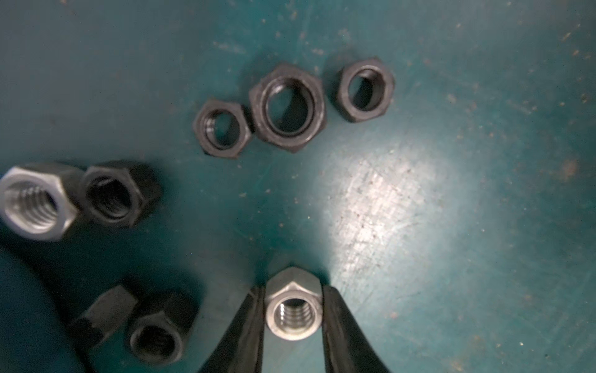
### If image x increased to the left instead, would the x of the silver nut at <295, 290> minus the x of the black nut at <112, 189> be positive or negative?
negative

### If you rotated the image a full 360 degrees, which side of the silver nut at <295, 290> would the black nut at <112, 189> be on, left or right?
left

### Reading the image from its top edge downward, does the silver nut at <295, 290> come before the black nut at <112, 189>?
no

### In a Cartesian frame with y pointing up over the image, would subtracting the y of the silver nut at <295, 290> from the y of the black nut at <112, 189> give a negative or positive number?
positive

